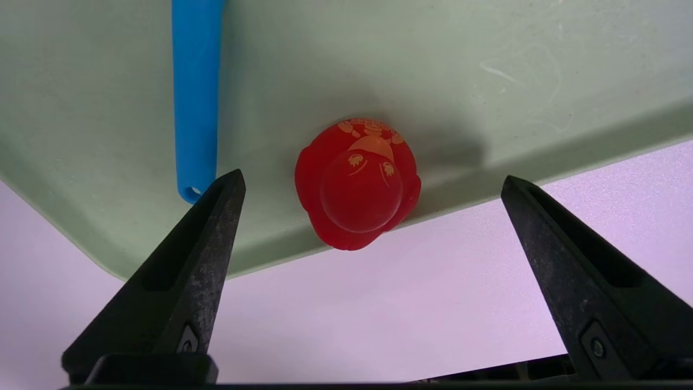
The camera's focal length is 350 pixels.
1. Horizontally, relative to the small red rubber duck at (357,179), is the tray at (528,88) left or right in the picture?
right
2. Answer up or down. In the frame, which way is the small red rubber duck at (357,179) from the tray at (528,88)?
down
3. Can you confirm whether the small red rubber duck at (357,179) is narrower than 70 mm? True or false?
true
